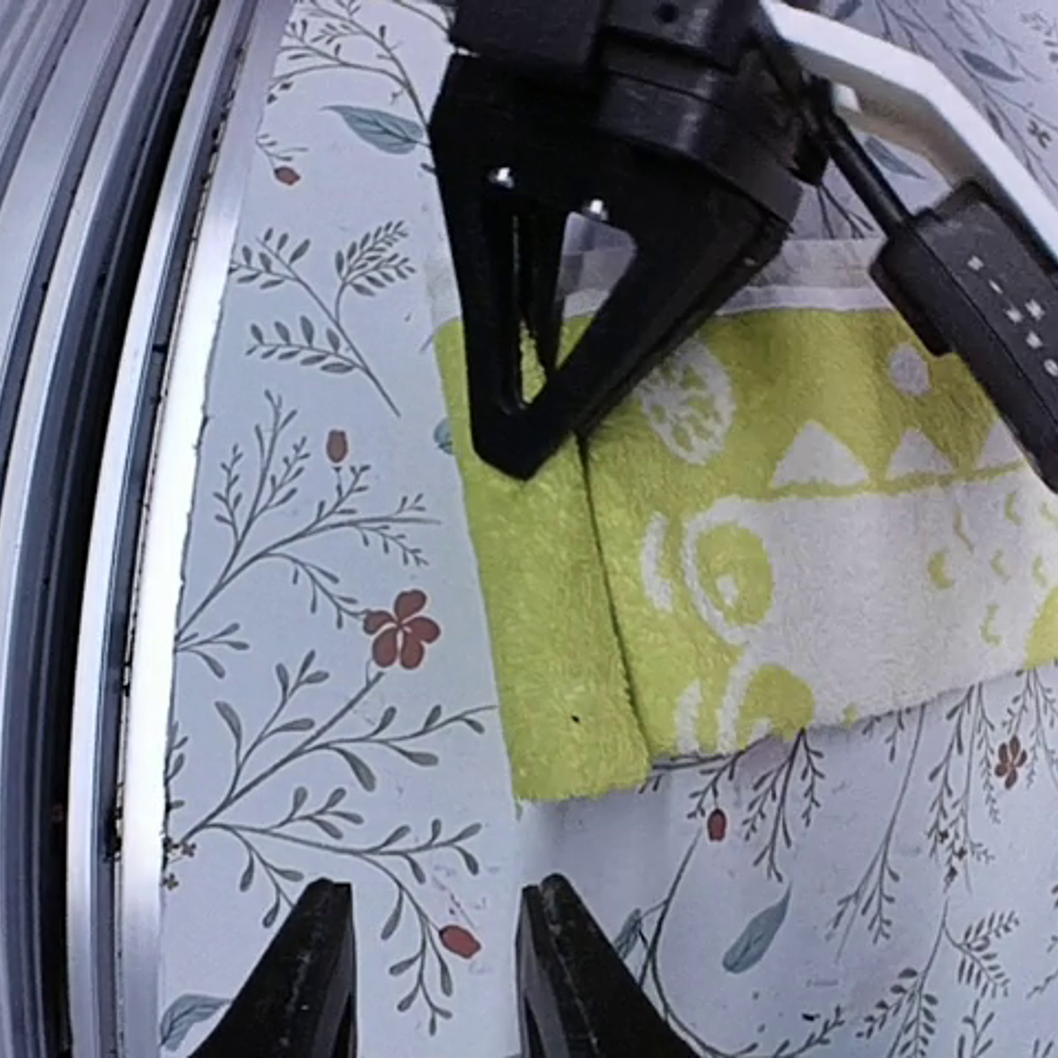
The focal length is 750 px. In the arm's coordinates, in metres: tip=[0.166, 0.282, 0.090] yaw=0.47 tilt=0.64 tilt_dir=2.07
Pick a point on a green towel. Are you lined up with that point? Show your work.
Green towel: at (803, 534)
Spot straight below the gripper: (442, 808)
Gap right in the picture ≈ 0.091 m
Gap up in the picture ≈ 0.062 m
Picture right, in the arm's axes = (cos(yaw), sin(yaw)) = (cos(0.47), sin(0.47)) = (0.892, 0.453)
Picture up, in the arm's axes = (-sin(yaw), cos(yaw)) = (-0.453, 0.892)
Move = gap right * picture right + gap up * picture up = 0.091 * (0.892, 0.453) + 0.062 * (-0.453, 0.892) = (0.053, 0.097) m
Goal = tip + move = (0.166, 0.282) + (0.053, 0.097) = (0.219, 0.379) m
Length of the move = sqrt(0.053^2 + 0.097^2) = 0.111 m
Lined up (within 0.02 m)? 0.111 >= 0.02, so no
